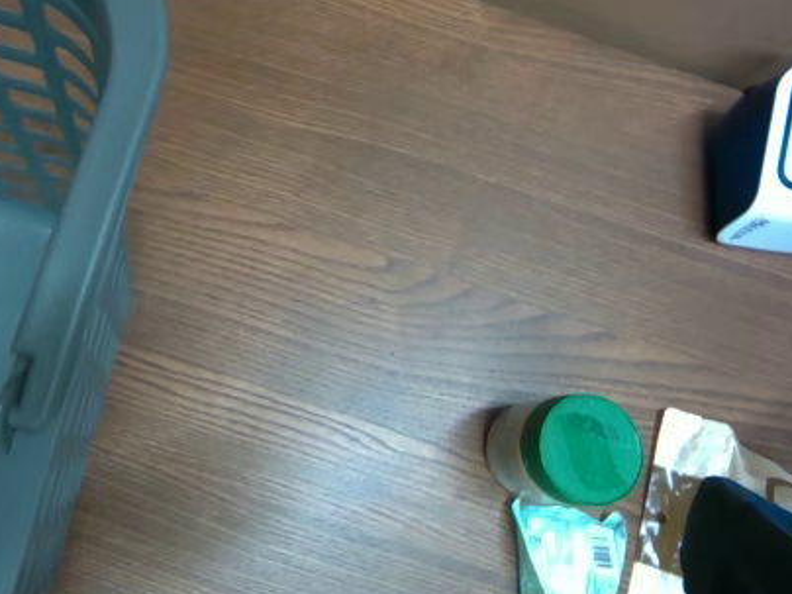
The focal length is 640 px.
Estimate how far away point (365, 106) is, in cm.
51.3
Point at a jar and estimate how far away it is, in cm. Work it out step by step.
Location: (563, 440)
Opposite edges: (487, 449), (642, 449)
Span in pixels = 642 - 487 = 155 px
True span: about 9.7 cm
Depth = focal length * true span / span in pixels = 640 * 9.7 / 155 = 40.1 cm
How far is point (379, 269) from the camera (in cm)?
47.9
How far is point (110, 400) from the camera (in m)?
0.43
